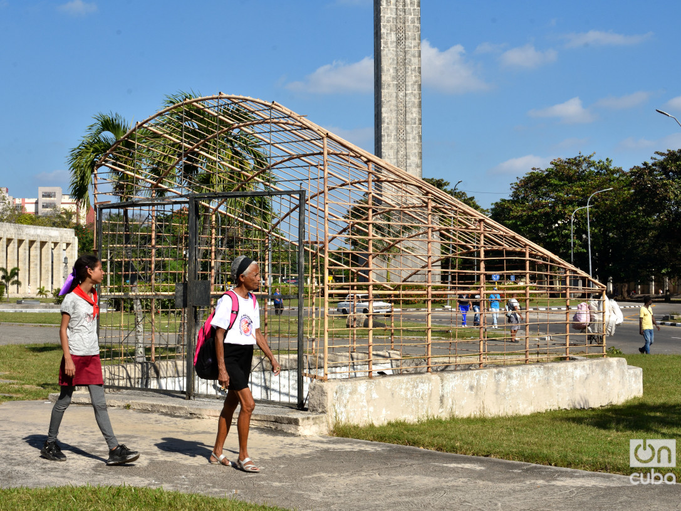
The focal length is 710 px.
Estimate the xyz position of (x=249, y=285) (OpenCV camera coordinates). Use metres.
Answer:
(-0.81, 0.27, 6.37)

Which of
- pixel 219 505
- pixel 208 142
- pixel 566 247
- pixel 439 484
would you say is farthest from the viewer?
pixel 566 247

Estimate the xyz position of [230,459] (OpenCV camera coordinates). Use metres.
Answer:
(-1.03, 1.91, 6.67)

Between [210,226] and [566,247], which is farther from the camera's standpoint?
[566,247]

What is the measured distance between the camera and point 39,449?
22.6 feet

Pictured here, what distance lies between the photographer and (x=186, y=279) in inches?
424

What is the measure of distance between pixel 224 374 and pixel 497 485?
2493 millimetres

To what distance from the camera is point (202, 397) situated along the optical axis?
31.8 ft

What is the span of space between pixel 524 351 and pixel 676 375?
5.27 metres

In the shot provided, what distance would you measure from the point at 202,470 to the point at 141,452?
94 centimetres

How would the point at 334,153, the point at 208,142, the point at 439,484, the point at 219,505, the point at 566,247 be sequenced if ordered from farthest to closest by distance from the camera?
the point at 566,247
the point at 208,142
the point at 334,153
the point at 439,484
the point at 219,505

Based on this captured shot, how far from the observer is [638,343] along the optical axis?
2393cm

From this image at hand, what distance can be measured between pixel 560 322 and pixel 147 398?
6879 millimetres

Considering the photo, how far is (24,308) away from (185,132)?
33.0 metres

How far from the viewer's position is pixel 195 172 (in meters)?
15.1

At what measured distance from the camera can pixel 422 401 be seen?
9341 mm

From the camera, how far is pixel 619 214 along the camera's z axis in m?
59.8

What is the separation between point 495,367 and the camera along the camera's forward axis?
1093cm

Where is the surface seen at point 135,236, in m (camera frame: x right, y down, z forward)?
(-3.78, -0.36, 13.20)

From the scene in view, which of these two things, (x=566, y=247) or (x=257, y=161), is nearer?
(x=257, y=161)

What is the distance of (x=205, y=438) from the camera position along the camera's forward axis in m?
7.60

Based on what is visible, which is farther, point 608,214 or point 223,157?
point 608,214

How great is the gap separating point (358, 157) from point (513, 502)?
532 centimetres
